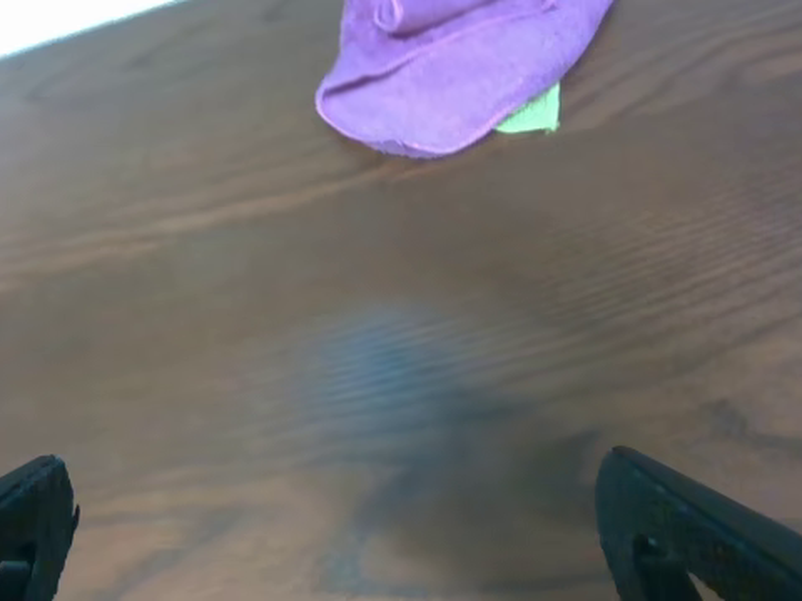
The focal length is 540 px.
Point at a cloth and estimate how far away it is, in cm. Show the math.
Pixel: (445, 64)
Opposite edges: (324, 78), (560, 78)
Apparent span = 560 - 324 = 236 px
Physical span ≈ 15.8 cm
Depth = focal length · physical span / apparent span = 540 · 15.8 / 236 = 36.2 cm
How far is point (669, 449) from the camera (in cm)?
22.0
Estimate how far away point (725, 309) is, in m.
0.25
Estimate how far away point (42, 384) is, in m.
0.31
